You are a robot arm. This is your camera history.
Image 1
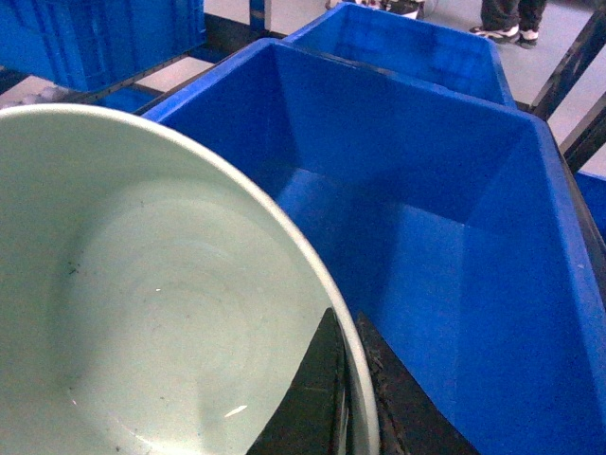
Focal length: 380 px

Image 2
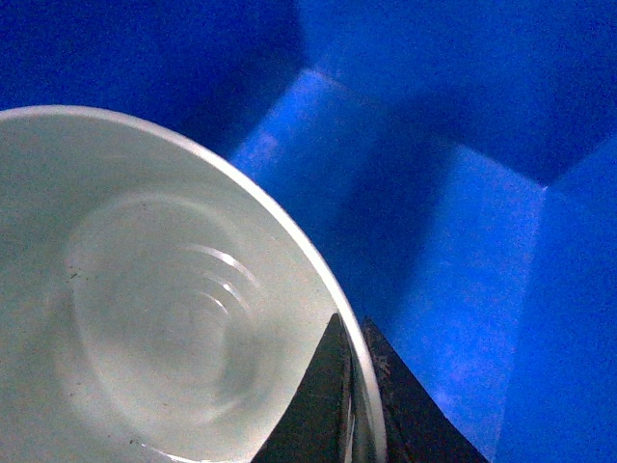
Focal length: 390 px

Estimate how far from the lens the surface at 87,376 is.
I'd estimate 11.9 cm.
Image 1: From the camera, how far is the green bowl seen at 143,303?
Roughly 11.7 cm from the viewpoint.
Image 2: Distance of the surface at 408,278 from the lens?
29.4 cm, roughly.
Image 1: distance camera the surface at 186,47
It's roughly 90.7 cm from the lens.
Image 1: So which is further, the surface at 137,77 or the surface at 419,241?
Farther: the surface at 137,77
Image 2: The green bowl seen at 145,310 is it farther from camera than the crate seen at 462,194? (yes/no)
No
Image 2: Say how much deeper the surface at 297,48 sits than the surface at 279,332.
27.2 cm more distance.
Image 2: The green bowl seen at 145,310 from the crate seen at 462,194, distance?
The distance is about 29.3 cm.
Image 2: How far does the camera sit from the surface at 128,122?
7.0 cm from the camera.
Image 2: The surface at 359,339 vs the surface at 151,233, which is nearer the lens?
Going with the surface at 359,339.
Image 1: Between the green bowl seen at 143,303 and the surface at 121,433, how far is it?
Best guess: 4.1 cm.
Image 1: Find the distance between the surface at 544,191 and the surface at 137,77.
I get 76.2 cm.
